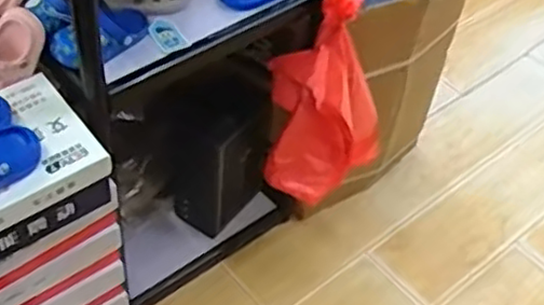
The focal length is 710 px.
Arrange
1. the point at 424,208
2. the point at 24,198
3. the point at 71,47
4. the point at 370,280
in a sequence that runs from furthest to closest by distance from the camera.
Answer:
the point at 424,208 → the point at 370,280 → the point at 71,47 → the point at 24,198

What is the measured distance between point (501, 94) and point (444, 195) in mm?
483

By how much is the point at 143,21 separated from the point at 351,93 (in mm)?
461

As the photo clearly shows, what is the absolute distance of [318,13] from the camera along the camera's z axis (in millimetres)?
1292

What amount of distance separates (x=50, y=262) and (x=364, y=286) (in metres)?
0.80

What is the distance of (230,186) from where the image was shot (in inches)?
64.50

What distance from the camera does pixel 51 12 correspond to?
3.565 ft

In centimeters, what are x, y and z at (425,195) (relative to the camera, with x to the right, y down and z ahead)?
(38.8, 11.0, 186.2)

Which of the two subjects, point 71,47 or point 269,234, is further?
point 269,234

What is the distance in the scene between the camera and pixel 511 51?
2.33 meters

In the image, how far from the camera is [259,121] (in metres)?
1.52

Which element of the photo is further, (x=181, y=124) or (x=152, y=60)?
(x=181, y=124)

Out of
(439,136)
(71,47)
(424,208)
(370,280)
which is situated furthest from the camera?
(439,136)

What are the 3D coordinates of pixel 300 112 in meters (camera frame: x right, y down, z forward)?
(0.053, -0.076, 1.362)

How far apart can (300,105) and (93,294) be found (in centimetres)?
52.1

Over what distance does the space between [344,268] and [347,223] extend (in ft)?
0.45

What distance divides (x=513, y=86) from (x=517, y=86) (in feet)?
0.04

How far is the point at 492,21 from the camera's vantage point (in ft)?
7.86

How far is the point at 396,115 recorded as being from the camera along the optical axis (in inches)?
65.65

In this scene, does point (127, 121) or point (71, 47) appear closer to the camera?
point (71, 47)

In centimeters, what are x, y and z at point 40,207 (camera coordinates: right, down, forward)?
(-31.9, 7.6, 95.3)

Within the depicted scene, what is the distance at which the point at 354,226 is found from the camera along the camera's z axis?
1791 mm

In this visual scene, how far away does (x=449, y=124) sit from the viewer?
6.752ft
